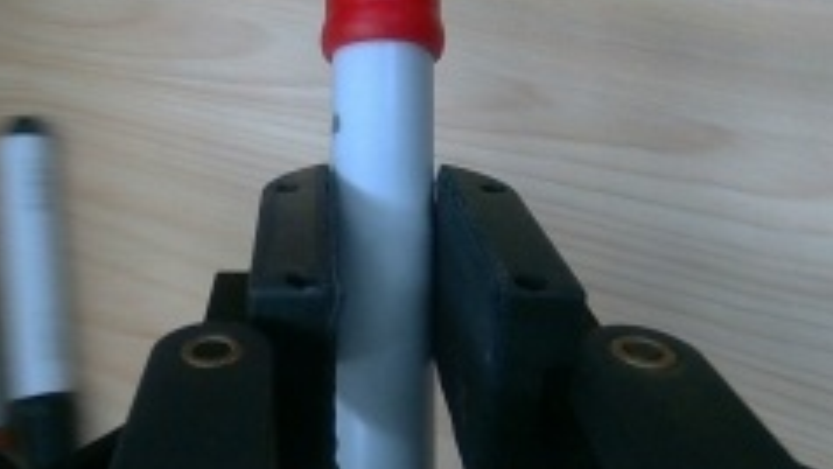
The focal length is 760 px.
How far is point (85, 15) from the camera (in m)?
0.262
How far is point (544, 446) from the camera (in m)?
0.078
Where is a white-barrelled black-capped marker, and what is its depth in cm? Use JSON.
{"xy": [33, 246], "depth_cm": 22.2}
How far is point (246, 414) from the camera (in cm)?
6.5
